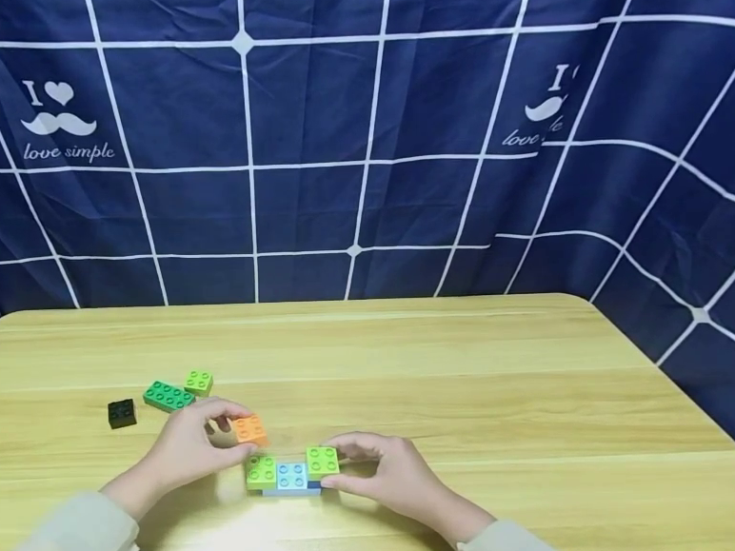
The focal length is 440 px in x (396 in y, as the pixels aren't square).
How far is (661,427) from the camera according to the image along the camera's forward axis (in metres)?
0.66

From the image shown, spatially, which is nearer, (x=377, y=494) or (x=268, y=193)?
(x=377, y=494)

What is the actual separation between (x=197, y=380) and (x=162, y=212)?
0.876ft

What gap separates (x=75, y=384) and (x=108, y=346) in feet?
0.26

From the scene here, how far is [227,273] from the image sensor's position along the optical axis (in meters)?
0.69

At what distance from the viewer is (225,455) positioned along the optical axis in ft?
1.34

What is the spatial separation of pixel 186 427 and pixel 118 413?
168 millimetres

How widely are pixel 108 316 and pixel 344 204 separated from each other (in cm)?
43.3

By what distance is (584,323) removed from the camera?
2.670 ft

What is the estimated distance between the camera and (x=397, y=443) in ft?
1.49

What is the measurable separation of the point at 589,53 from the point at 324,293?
1.567ft

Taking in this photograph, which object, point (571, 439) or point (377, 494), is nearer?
point (377, 494)

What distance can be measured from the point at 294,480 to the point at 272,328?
0.865ft

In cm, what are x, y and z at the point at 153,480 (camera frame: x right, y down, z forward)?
(-19.0, 20.6, 36.0)

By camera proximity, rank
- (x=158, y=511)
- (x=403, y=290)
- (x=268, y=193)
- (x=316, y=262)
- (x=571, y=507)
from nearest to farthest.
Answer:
(x=158, y=511) → (x=571, y=507) → (x=268, y=193) → (x=316, y=262) → (x=403, y=290)

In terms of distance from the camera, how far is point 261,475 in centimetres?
44.3

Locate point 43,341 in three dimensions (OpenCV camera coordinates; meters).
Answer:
(-0.484, 0.109, 0.577)

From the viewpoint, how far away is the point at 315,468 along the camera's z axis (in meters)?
0.45

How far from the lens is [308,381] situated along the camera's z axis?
594 millimetres

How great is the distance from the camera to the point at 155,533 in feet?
1.33

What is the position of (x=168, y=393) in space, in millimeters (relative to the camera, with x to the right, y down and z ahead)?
(-257, 172, 532)

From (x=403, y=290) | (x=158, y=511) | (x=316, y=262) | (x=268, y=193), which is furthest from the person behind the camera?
(x=403, y=290)
